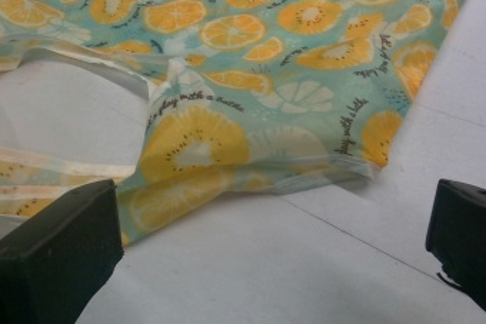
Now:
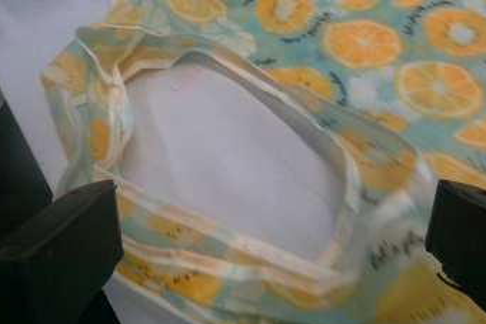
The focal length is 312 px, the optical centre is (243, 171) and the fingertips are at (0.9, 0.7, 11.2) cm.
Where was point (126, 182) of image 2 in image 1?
out of view
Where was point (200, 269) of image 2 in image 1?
[38, 196]
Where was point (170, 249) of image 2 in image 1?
[6, 185]
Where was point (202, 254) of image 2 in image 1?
[39, 185]
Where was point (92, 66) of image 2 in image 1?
out of view
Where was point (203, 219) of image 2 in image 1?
[32, 155]
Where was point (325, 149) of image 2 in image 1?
[145, 91]
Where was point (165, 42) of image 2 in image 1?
[10, 49]
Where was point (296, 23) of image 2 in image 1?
[123, 13]
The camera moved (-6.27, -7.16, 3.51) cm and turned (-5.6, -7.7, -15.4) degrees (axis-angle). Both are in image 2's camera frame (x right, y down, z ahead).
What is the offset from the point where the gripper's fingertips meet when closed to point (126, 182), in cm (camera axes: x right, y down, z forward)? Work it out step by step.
Match in image 1: out of view, so can't triangulate
Depth ≈ 13.6 cm
Right of the camera = (x - centre x) × depth / focal length = (126 - 243) × 13.6 / 312 = -5.1 cm
Down from the camera = (y - centre y) × depth / focal length = (182 - 171) × 13.6 / 312 = 0.5 cm
Offset = (right, down, depth) - fingertips = (-5.1, 0.5, 13.6) - (0.9, 0.7, 11.2) = (-6.0, -0.2, 2.4) cm
Between the fingers? no
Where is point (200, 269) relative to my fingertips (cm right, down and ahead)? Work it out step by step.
Match in image 1: (38, 196)
Lens distortion: small
With the camera's turn undone = (38, 196) rotated by (5.6, 7.7, 15.4) degrees = (97, 119)
Disparity in y = 119 - 269 = -150 px
Pixels from centre = 119 - 171 = -52 px
Depth = (focal length × move down - pixels from centre × move ahead) / disparity = (312 × (-7.16) - (-52) × 3.51) / (-150) = (-2233.92 - (-182.52)) / (-150) = -2051.4 / (-150) = 13.7 cm
Right of the camera = (x - centre x) × depth / focal length = (200 - 243) × 13.7 / 312 = -1.9 cm
Down from the camera = (y - centre y) × depth / focal length = (269 - 171) × 13.7 / 312 = 4.3 cm
Offset = (right, down, depth) - fingertips = (-1.9, 4.3, 13.7) - (0.9, 0.7, 11.2) = (-2.8, 3.6, 2.5) cm
Between the fingers? no
